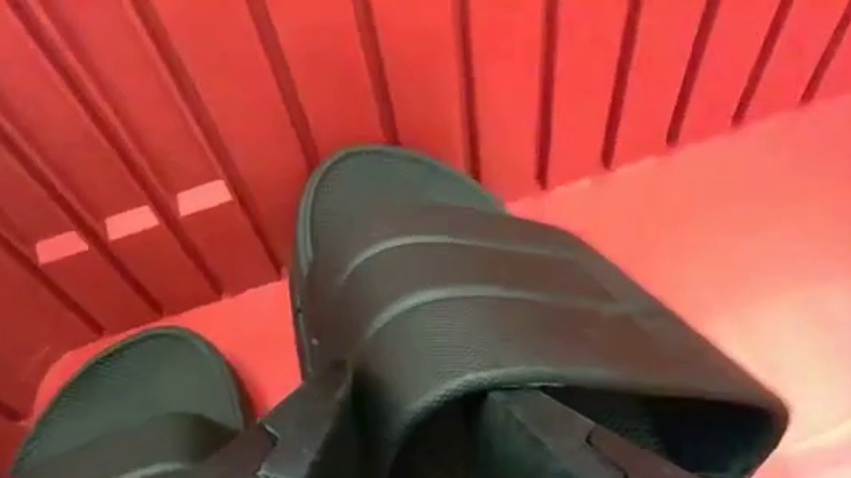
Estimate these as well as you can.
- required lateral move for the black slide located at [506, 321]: right
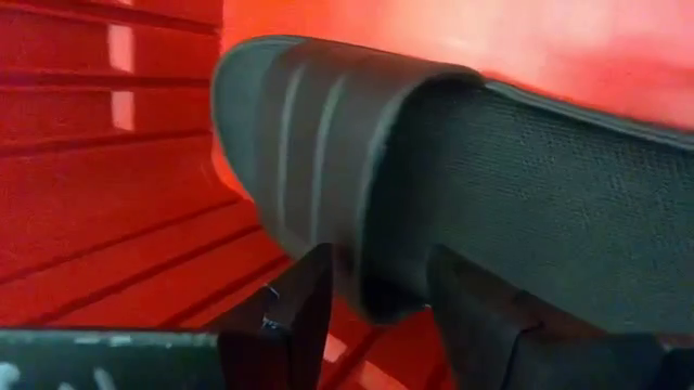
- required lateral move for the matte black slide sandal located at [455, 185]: right
